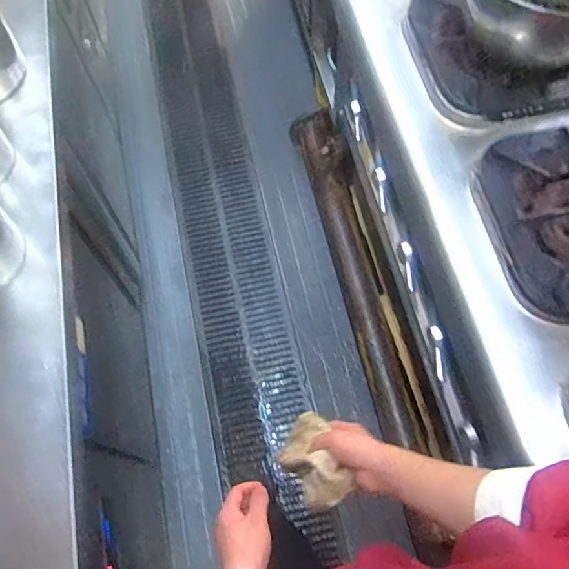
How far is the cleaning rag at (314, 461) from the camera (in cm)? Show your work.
Opposite edges: (296, 420), (336, 505)
Physical size ~ 13.1 cm
Apparent size = sqrt((336 - 296)**2 + (505 - 420)**2) = 94 px
Focal length ~ 500 px
Distance from the camera = focal length * physical size / apparent size = 500 * 13.1 / 94 = 69.7 cm
